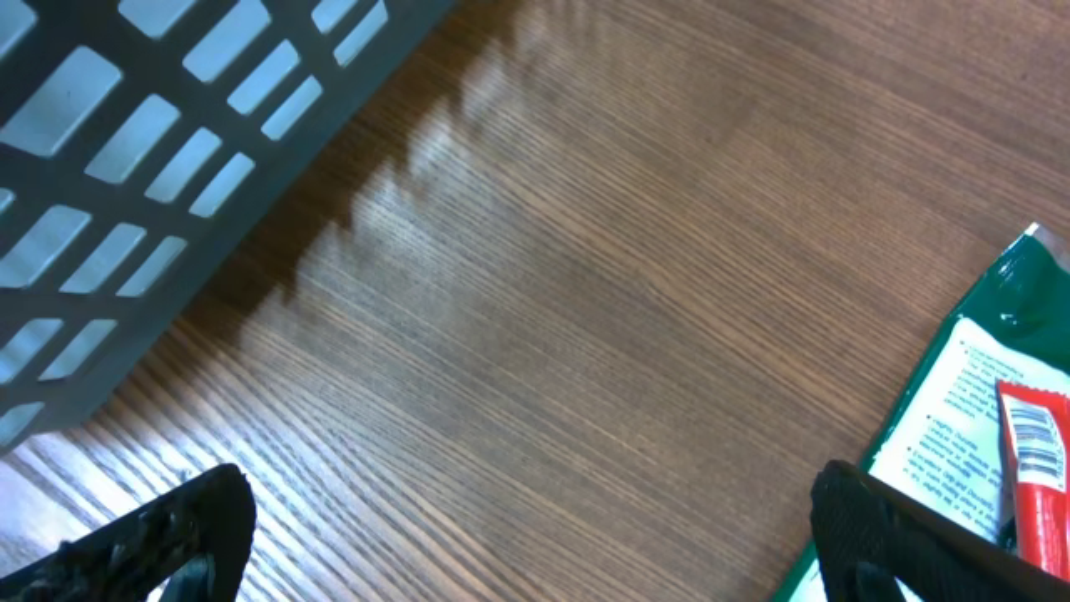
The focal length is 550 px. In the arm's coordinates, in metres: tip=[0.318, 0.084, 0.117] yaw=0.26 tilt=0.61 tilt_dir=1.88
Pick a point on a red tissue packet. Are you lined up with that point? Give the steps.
Red tissue packet: pixel (1034, 410)
Going straight down, the gripper lands at: (546, 433)
Gap right in the image ≈ 0.183 m
Gap up in the image ≈ 0.011 m
Image right, in the arm's axes = (cos(yaw), sin(yaw)) = (cos(0.26), sin(0.26)) = (0.966, 0.257)
Image up, in the arm's axes = (-sin(yaw), cos(yaw)) = (-0.257, 0.966)
Move = gap right · image right + gap up · image up = 0.183 · (0.966, 0.257) + 0.011 · (-0.257, 0.966) = (0.174, 0.058) m
New position = tip + move = (0.318, 0.084) + (0.174, 0.058) = (0.492, 0.142) m
Distance to move = √(0.174² + 0.058²) = 0.183 m
Lined up (within 0.02 m)? 0.183 ≥ 0.02, so no
